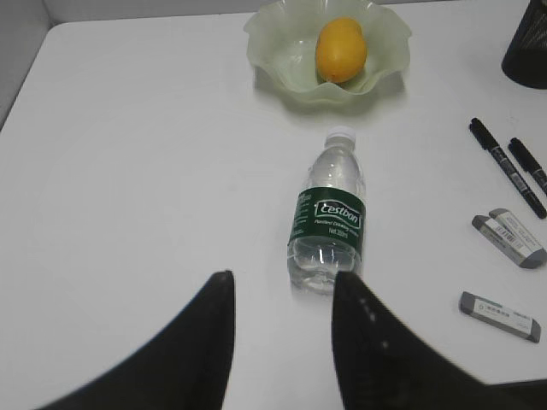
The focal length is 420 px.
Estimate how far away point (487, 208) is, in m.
0.422
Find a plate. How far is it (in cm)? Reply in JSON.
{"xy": [273, 52], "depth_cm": 56.9}
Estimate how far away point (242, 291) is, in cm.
37.1
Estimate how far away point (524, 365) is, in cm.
33.0
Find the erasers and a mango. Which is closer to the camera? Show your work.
Erasers: at (511, 237), depth ≈ 38.4 cm
Mango: at (341, 49), depth ≈ 50.6 cm
Compare the depths: 38.4 < 50.6
Answer: erasers
